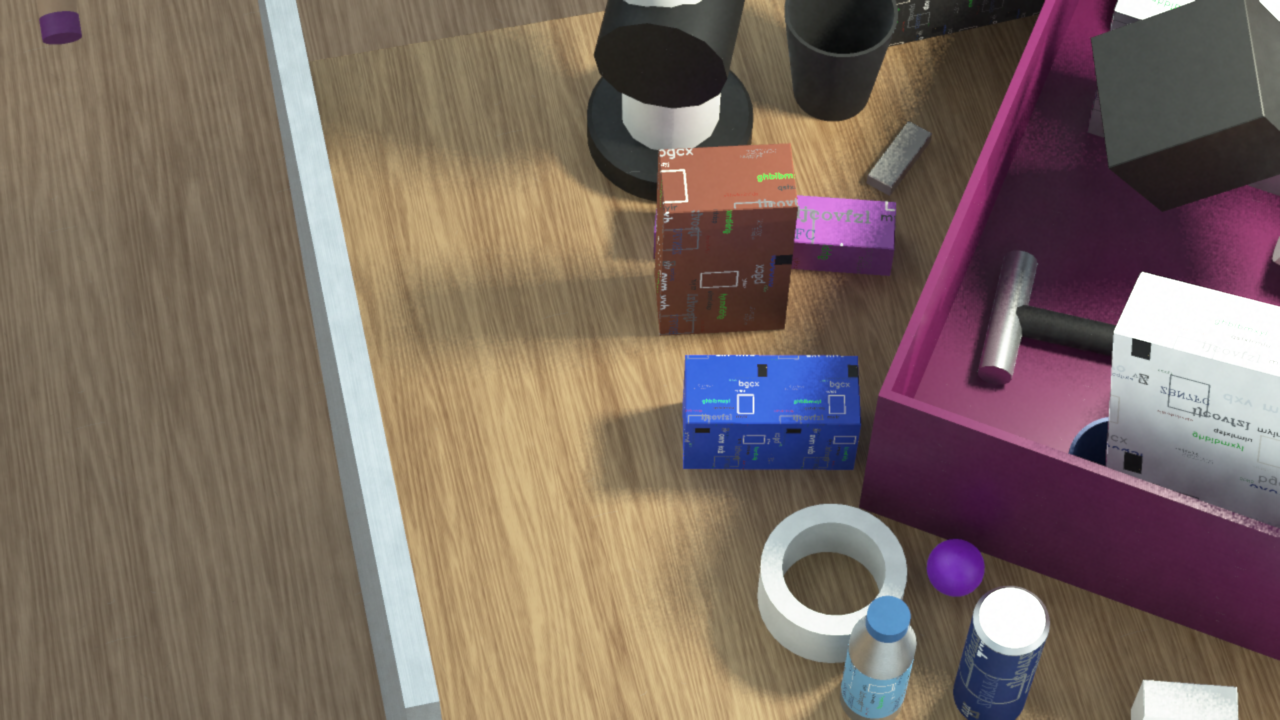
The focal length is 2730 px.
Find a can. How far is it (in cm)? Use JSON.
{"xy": [1001, 654], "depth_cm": 187.5}
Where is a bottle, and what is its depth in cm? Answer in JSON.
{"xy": [878, 661], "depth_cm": 189.7}
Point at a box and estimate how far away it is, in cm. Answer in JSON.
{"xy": [770, 412], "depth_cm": 203.6}
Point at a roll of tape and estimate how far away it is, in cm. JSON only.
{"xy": [817, 537], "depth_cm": 203.4}
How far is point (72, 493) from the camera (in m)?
2.97
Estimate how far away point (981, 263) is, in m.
2.19
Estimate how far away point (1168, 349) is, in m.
1.86
